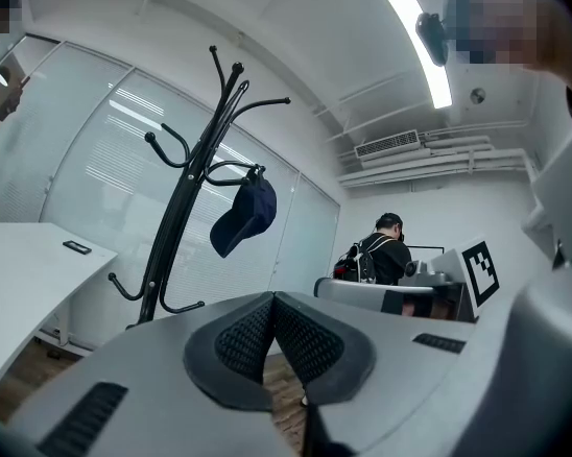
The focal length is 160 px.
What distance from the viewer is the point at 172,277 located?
3.408 ft

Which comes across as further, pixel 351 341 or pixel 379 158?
pixel 379 158

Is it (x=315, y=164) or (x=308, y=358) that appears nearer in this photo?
(x=308, y=358)

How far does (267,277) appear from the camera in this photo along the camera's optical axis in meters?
1.62

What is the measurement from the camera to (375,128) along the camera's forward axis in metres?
1.87

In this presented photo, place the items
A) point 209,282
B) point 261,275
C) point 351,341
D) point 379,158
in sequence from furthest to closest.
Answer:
point 379,158, point 261,275, point 209,282, point 351,341

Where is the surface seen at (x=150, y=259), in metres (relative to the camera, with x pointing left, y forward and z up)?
(0.261, 0.246, -0.066)

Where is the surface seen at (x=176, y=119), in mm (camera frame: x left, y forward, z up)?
(889, 940, 885)

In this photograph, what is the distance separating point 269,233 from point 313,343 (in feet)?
5.12

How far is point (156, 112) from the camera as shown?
818 millimetres

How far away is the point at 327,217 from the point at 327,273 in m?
0.84

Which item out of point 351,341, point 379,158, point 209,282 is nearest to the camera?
point 351,341

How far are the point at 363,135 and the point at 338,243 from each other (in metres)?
1.73

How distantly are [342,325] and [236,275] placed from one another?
147.0 centimetres

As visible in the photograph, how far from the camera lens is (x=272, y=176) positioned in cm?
160.9

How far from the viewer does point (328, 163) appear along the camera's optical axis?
2.20 m

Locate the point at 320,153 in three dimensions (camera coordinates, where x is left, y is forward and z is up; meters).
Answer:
(-0.513, 2.090, 1.064)

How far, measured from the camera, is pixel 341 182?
2393 mm

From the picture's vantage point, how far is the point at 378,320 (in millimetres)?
68

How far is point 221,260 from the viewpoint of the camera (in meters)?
1.30

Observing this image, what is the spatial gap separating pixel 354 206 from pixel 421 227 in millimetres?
1039

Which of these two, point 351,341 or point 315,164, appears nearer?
point 351,341

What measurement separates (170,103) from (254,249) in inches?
60.27
